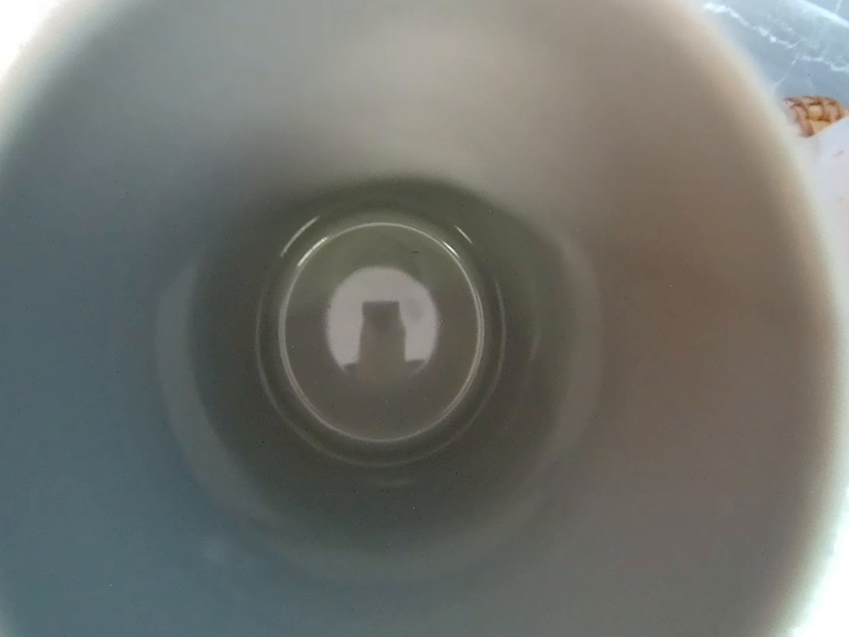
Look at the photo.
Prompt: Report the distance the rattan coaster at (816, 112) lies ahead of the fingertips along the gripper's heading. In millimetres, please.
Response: 105 mm.

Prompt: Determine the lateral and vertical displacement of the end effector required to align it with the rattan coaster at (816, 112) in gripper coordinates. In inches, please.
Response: Right 6.0 in / up 2.5 in.

